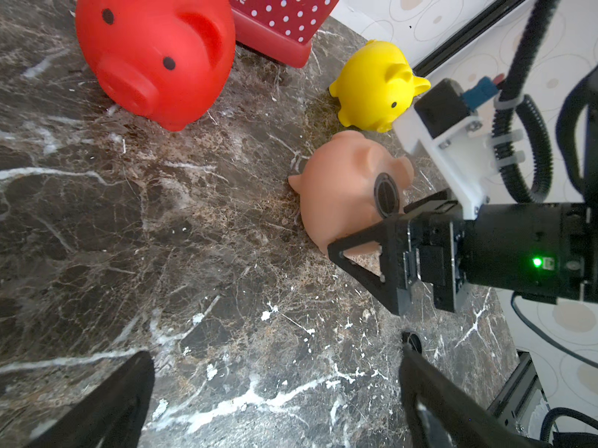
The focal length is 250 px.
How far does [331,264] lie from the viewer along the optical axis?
30.9 centimetres

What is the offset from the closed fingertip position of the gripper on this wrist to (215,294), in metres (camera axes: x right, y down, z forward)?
(-0.063, 0.006, 0.114)

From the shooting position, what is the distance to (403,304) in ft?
0.616

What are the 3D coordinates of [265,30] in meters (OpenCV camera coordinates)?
(-0.041, -0.216, 0.295)

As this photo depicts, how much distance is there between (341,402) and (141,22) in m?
0.335

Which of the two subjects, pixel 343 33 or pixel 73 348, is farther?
pixel 343 33

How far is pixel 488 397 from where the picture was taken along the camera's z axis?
457mm

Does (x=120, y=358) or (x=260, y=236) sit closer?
(x=120, y=358)

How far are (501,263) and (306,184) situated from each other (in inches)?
6.39

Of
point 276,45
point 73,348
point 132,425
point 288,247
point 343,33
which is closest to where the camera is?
point 132,425

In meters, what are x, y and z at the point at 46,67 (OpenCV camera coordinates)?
(-0.194, -0.113, 0.174)

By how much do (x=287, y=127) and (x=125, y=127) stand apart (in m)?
0.191

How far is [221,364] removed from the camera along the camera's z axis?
0.646 feet

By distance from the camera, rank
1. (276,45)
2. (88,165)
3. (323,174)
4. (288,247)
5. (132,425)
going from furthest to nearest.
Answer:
(276,45) → (288,247) → (323,174) → (88,165) → (132,425)

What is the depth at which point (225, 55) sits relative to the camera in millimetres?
176

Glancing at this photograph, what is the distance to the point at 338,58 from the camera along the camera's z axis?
47.3 centimetres

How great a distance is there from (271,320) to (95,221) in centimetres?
16.4

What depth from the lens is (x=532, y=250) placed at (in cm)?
16.6

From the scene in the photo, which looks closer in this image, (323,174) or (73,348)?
(73,348)

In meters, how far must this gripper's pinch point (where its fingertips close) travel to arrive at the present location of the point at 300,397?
0.171

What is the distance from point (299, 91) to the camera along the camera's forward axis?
1.211ft

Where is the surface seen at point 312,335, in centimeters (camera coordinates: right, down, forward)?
(1.2, 10.8, 26.1)

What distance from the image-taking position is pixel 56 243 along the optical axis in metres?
0.151

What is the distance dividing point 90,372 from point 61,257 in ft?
0.237

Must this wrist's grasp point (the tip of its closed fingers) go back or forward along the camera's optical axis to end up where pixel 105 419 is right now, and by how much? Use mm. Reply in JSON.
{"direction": "back", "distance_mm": 30}

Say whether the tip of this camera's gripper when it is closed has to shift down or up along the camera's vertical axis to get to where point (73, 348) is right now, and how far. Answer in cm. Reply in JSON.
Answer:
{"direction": "down", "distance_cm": 2.3}
